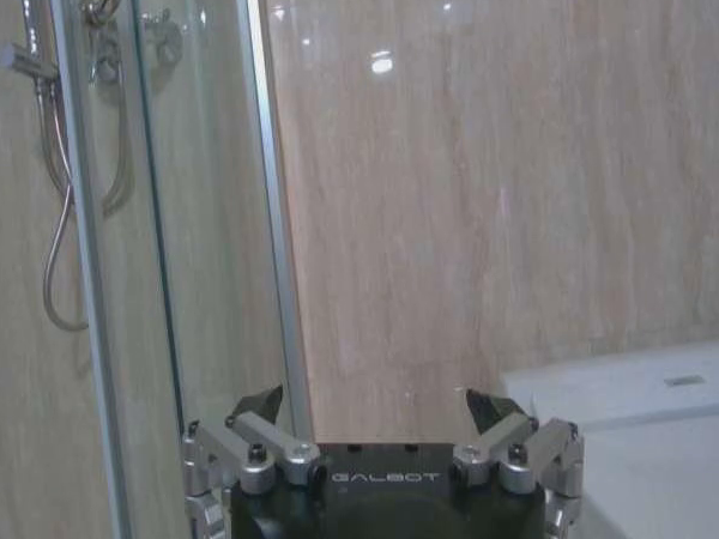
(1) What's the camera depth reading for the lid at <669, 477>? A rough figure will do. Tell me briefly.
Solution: The depth of the lid at <669, 477> is 332 millimetres.
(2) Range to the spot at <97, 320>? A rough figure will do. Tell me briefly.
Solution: The spot at <97, 320> sits 316 millimetres from the camera.
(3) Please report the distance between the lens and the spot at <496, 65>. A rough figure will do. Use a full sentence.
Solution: In this image, the depth of the spot at <496, 65> is roughly 653 millimetres.
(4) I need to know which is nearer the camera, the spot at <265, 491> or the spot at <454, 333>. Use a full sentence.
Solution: Comparing how far the spot at <265, 491> and the spot at <454, 333> are from the camera, the nearer is the spot at <265, 491>.
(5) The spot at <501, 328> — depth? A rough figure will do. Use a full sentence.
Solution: The range from the camera to the spot at <501, 328> is 643 millimetres.
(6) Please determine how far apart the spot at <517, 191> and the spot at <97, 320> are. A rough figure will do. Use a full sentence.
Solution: Going straight from the spot at <517, 191> to the spot at <97, 320> covers 596 millimetres.
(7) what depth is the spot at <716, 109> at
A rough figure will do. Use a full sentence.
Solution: The z-distance from the camera to the spot at <716, 109> is 588 millimetres.
